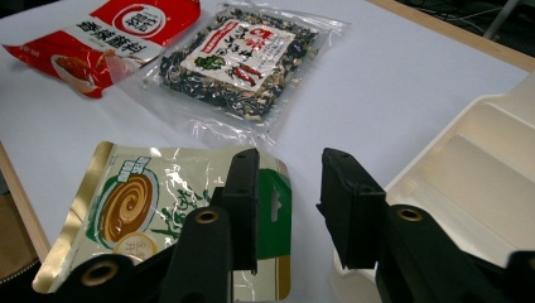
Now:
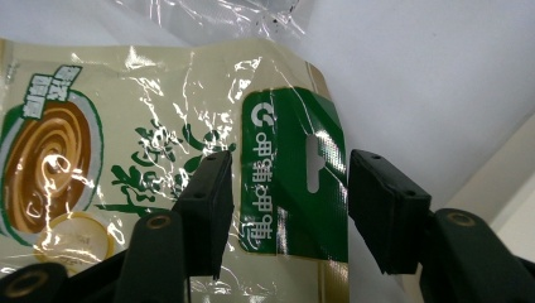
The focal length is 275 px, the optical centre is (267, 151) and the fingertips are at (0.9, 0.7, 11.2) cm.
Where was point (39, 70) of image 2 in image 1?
[128, 158]
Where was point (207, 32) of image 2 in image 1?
[221, 142]
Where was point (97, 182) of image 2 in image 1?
[153, 216]
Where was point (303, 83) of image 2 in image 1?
[272, 167]
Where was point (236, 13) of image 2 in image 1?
[238, 133]
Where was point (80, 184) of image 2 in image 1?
[143, 217]
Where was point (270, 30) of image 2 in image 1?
[256, 141]
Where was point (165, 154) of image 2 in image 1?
[192, 205]
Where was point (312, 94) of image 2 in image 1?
[276, 172]
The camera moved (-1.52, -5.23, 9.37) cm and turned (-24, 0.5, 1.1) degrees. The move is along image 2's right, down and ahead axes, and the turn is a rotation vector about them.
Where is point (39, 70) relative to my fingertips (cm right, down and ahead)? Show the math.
Same point in image 1: (128, 158)
Lens distortion: small
Corrected for the turn = (128, 158) rotated by (24, -0.5, -1.1) degrees = (113, 40)
Disparity in x = 113 - 39 = 74 px
Pixels from centre = 113 - 267 = -154 px
Depth = (focal length * move right - pixels from centre * move ahead) / disparity = (275 * (-1.52) - (-154) * 9.37) / 74 = (-418 - (-1442.98)) / 74 = 1024.98 / 74 = 13.9 cm
Right of the camera = (x - centre x) * depth / focal length = (39 - 267) * 13.9 / 275 = -11.5 cm
Down from the camera = (y - centre y) * depth / focal length = (70 - 151) * 13.9 / 275 = -4.1 cm
From the fingertips = (right, down, depth) - fingertips = (-11.5, -4.1, 13.9) - (0.9, 0.7, 11.2) = (-12.4, -4.8, 2.7) cm
Between the fingers? no
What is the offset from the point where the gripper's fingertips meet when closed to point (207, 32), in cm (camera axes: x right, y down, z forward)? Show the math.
Same point in image 1: (221, 142)
Lens distortion: small
Corrected for the turn = (221, 142) rotated by (24, -0.5, -1.1) degrees = (212, 19)
Disparity in y = 19 - 32 = -13 px
Pixels from centre = 19 - 151 = -132 px
Depth = (focal length * move down - pixels from centre * move ahead) / disparity = (275 * (-5.23) - (-132) * 9.37) / (-13) = (-1438.25 - (-1236.84)) / (-13) = -201.41 / (-13) = 15.5 cm
Right of the camera = (x - centre x) * depth / focal length = (207 - 267) * 15.5 / 275 = -3.4 cm
Down from the camera = (y - centre y) * depth / focal length = (32 - 151) * 15.5 / 275 = -6.7 cm
From the fingertips = (right, down, depth) - fingertips = (-3.4, -6.7, 15.5) - (0.9, 0.7, 11.2) = (-4.3, -7.4, 4.3) cm
Between the fingers? no
